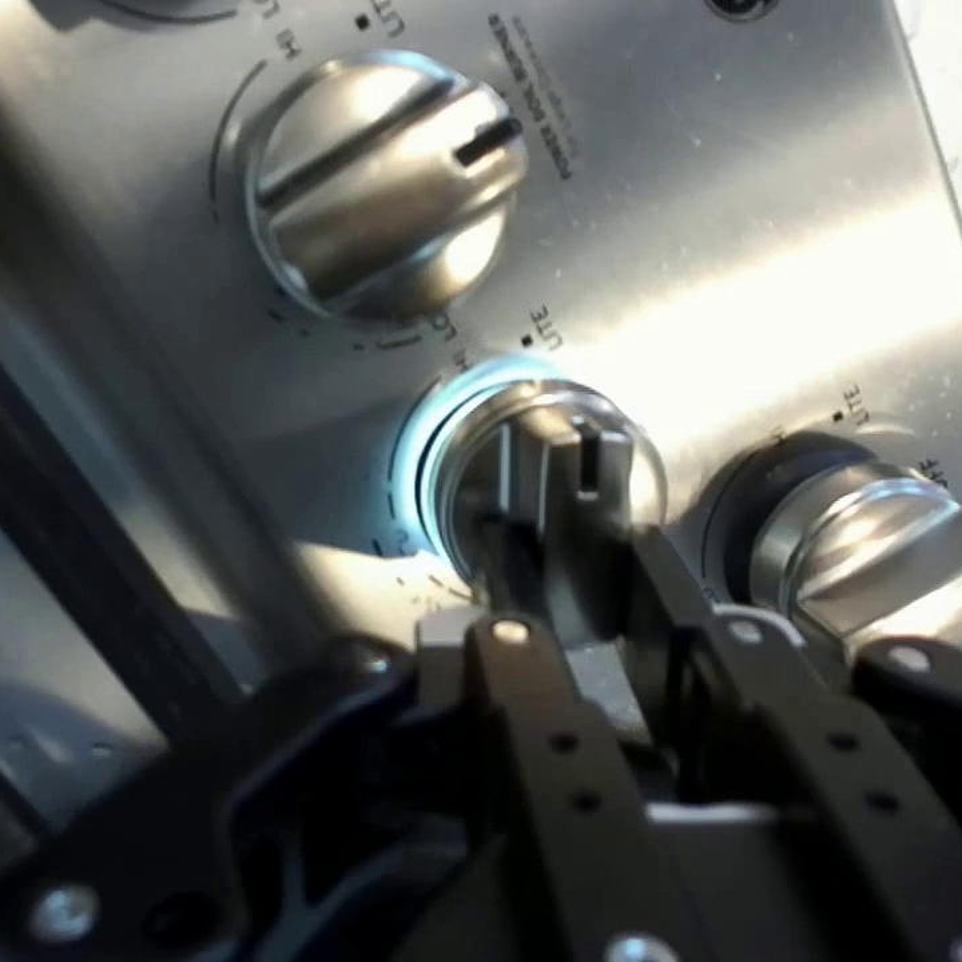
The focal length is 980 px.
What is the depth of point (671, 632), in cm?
13.1
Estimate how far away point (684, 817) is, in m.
0.096
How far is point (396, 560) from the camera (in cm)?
19.6
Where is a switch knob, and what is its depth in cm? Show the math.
Position in the image: (384, 171)
Edge pixels: (332, 315), (423, 57)
Apparent size = √((423 - 332)² + (315 - 57)²) = 274 px
Real size ≈ 3.9 cm
Distance from the camera = focal length · real size / apparent size = 980 · 3.9 / 274 = 13.9 cm
